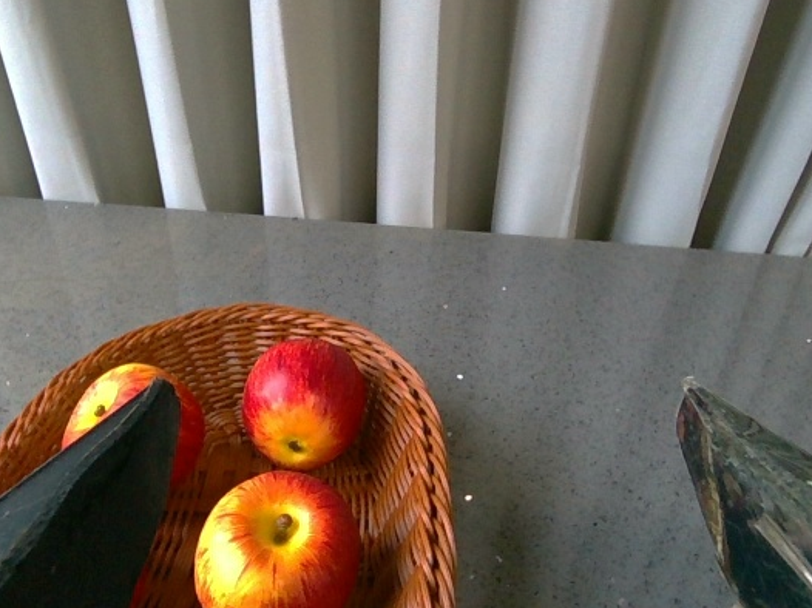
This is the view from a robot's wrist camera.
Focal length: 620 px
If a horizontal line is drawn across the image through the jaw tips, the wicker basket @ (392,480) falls below it.
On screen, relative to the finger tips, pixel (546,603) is lower.
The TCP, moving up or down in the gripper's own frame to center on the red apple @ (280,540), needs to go 15.8 cm down.
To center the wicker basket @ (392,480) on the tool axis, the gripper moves 0.6 cm to the right and 19.7 cm down.
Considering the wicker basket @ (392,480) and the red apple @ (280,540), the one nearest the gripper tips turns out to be the red apple.
